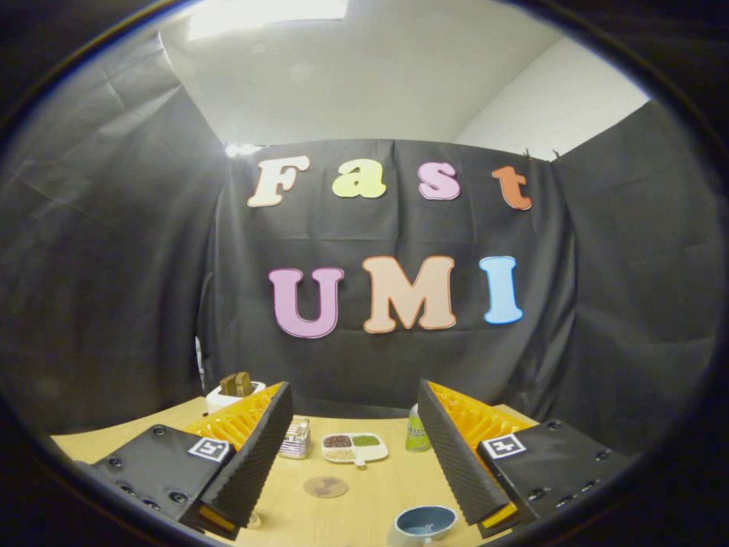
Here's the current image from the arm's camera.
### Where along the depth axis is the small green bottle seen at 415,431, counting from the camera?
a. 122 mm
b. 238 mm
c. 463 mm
c. 463 mm

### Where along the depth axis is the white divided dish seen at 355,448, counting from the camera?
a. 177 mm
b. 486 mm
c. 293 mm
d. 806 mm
b. 486 mm

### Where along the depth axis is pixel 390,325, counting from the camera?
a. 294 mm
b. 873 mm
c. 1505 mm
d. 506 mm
b. 873 mm

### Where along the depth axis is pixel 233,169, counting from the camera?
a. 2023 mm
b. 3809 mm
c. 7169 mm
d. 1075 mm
d. 1075 mm

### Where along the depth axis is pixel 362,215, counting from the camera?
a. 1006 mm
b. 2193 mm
a. 1006 mm

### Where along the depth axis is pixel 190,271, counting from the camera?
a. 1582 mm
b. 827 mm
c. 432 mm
b. 827 mm

